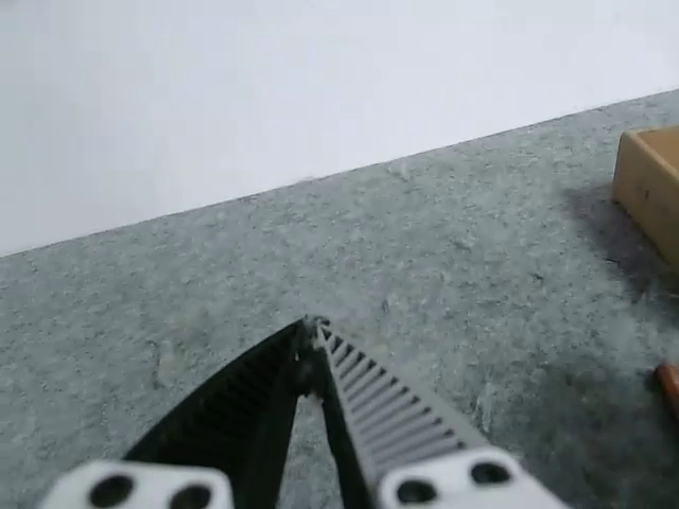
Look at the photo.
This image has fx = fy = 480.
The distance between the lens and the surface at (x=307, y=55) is 0.41 m.
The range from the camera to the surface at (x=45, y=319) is 0.36 m.
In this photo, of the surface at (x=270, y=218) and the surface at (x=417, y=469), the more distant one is the surface at (x=270, y=218).
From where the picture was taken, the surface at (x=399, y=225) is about 0.38 m away.
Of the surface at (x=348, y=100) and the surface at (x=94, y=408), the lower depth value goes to the surface at (x=94, y=408).
